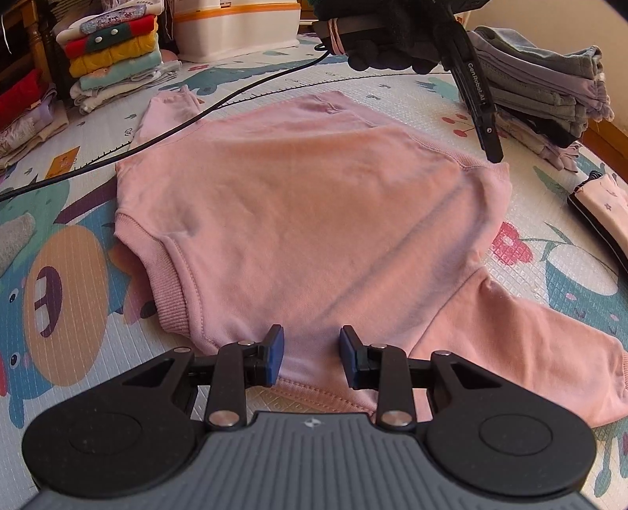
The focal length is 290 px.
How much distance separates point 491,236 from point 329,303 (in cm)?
14.9

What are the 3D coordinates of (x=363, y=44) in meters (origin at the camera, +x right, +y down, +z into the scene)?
(0.043, -0.181, 0.203)

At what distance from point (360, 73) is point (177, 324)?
607 mm

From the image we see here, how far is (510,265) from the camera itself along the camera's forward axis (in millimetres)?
209

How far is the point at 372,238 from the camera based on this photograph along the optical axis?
214 millimetres

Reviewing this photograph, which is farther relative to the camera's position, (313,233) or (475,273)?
(313,233)

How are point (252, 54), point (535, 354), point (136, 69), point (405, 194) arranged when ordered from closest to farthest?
1. point (535, 354)
2. point (405, 194)
3. point (136, 69)
4. point (252, 54)

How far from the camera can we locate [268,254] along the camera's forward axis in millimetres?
199

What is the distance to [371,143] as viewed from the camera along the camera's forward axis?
0.951 feet

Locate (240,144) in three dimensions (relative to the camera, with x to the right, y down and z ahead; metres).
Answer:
(-0.079, -0.120, 0.295)

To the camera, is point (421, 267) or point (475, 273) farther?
point (421, 267)

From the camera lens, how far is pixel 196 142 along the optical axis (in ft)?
0.976

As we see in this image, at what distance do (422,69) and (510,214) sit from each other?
169 millimetres

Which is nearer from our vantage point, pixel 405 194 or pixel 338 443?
pixel 338 443

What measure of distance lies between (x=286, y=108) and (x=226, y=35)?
0.513 metres

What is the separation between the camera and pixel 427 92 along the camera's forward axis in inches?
19.59

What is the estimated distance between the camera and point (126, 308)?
0.170 m

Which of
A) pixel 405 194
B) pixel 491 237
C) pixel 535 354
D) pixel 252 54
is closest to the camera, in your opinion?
pixel 535 354

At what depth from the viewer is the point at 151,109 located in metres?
0.365

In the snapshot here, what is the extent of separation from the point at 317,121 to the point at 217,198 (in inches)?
6.87

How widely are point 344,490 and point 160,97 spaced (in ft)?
1.810

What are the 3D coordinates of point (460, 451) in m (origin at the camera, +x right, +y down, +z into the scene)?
(0.027, 0.036, 0.040)

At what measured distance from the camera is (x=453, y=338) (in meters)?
0.160
